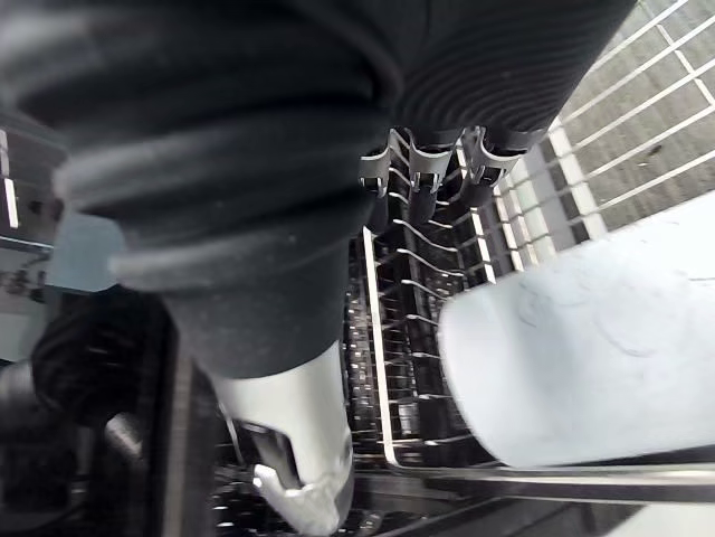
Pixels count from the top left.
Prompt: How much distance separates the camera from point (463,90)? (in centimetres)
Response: 7.1 cm

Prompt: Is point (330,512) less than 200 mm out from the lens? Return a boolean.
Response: true

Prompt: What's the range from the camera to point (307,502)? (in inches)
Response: 3.1 in

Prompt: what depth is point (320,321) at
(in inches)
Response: 2.5 in

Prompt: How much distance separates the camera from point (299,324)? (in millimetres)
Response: 61 mm

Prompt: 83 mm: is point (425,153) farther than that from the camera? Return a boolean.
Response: true

